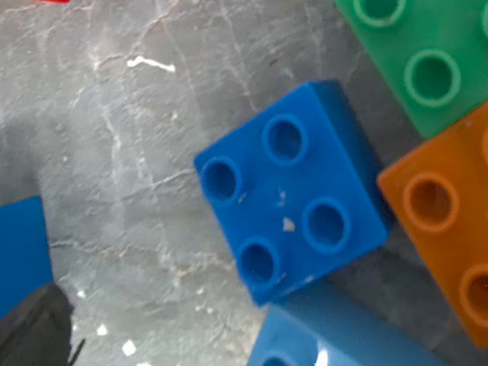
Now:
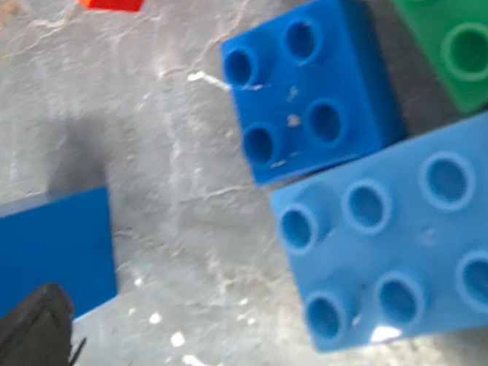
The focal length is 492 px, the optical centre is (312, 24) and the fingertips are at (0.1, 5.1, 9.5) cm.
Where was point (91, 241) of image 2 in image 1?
[24, 255]
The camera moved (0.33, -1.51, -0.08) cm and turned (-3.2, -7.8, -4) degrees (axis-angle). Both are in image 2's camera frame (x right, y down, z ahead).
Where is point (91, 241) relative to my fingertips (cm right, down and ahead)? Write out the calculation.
Same point in image 1: (24, 255)
Lens distortion: small
With the camera's turn undone = (24, 255) rotated by (3.2, 7.8, 4) degrees = (100, 192)
Shift in y = 192 − 241 = -49 px
Pixels from centre = 192 − 24 = 168 px
Depth = (focal length × move down − pixels from centre × move ahead) / shift = (492 × (-1.51) − 168 × (-0.08)) / (-49) = (-742.92 − (-13.44)) / (-49) = -729.48 / (-49) = 14.9 cm
Right of the camera ≈ -6.7 cm
Down from the camera ≈ 6.1 cm
Offset = (right, down, depth) − fingertips = (-6.7, 6.1, 14.9) − (0.1, 5.1, 9.5) = (-6.8, 1.0, 5.4) cm
If I closed now, would that point be between the fingertips? no
